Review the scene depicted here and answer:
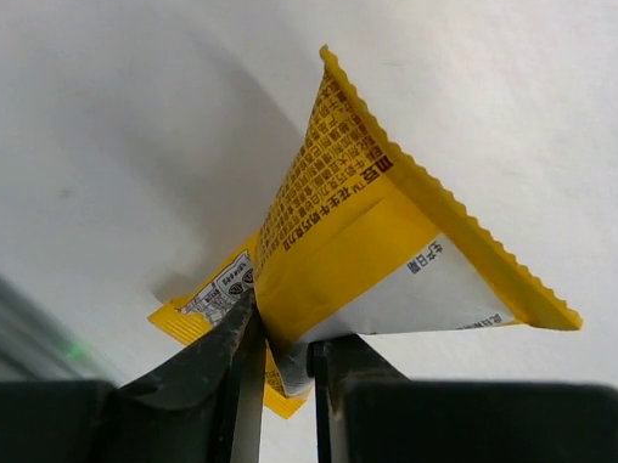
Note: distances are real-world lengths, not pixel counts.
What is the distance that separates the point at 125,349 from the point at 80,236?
0.166 ft

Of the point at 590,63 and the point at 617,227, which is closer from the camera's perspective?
the point at 590,63

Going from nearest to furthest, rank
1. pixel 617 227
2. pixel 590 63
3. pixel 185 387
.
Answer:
pixel 185 387, pixel 590 63, pixel 617 227

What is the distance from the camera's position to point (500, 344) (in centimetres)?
17.4

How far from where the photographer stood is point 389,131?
5.56 inches

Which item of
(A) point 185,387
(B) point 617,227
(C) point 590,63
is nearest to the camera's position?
(A) point 185,387

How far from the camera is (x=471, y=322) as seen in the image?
0.092 m

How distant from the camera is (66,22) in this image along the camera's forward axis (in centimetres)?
13.3

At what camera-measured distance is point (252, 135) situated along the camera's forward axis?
0.144m

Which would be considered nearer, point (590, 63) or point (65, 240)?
point (590, 63)

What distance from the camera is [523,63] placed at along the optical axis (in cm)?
13.0

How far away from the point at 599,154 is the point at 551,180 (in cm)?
1.4

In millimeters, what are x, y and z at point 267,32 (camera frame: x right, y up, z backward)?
(-11, 54, -131)

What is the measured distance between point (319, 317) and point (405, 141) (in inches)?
2.67

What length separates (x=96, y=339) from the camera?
0.607ft

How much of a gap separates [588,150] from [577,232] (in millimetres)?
27

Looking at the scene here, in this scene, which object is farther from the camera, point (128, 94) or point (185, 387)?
point (128, 94)

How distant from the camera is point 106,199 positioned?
0.157m

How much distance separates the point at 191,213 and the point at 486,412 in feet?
0.447

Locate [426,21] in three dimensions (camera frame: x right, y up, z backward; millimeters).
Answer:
(31, 55, -127)

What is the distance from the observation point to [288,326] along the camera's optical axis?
103mm

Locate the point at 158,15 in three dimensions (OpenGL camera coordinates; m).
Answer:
(-0.041, 0.058, -0.131)

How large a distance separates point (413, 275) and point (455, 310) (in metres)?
0.011
